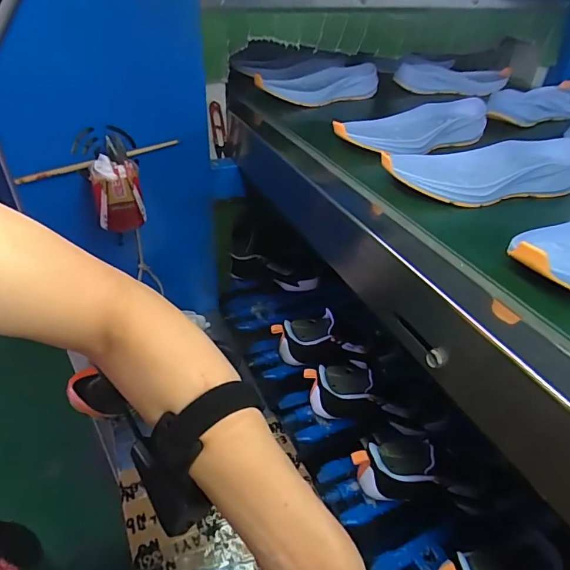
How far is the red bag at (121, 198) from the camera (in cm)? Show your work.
Endpoints: (102, 154), (118, 232)
Real span ≈ 11.5 cm
Span in the image = sqrt((118 - 102)^2 + (232 - 154)^2) = 80 px
Focal length ≈ 430 px
Depth = focal length * real span / span in the image = 430 * 11.5 / 80 = 61.8 cm
